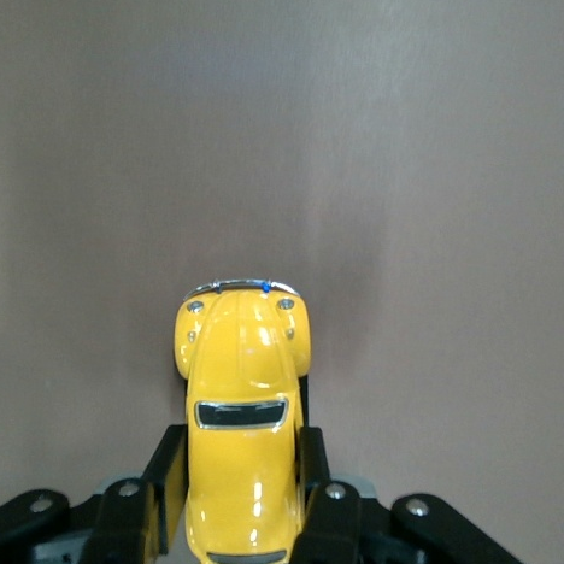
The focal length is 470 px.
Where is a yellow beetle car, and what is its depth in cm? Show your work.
Pixel: (244, 439)
Edges: (187, 425), (305, 425)
Size in pixels = 305 − 187 = 118 px
True size ≈ 3.8 cm
Distance = focal length × true size ÷ size in pixels = 470 × 3.8 ÷ 118 = 15.1 cm
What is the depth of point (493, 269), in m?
0.17
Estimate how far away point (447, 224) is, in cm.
17.2
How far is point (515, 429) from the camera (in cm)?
17.7
